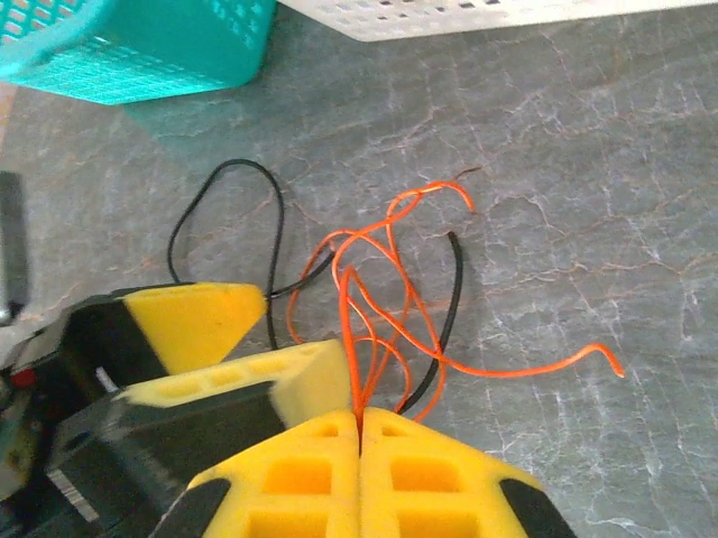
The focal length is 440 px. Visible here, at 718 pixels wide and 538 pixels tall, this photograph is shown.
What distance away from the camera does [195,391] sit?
0.357 ft

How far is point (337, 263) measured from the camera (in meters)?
0.23

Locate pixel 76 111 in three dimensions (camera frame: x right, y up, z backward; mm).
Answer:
(-276, 148, -418)

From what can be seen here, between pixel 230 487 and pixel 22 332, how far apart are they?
445 millimetres

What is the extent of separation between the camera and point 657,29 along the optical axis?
0.17 m

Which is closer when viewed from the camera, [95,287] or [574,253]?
[574,253]

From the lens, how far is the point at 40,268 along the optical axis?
0.40 meters

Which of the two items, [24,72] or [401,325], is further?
[24,72]

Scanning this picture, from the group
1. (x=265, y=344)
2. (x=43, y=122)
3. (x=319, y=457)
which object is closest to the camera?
(x=319, y=457)

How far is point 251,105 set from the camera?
0.29 m

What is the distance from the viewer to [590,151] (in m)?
0.18

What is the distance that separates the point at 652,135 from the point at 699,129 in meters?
0.01

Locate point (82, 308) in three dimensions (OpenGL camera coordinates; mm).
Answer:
(-120, -19, -186)

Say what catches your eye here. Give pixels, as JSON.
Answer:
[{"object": "orange cable", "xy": [403, 280]}]

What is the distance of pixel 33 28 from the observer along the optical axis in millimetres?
343

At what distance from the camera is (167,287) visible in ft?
0.72

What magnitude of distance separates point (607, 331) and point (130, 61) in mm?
271

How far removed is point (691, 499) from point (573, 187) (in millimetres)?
116
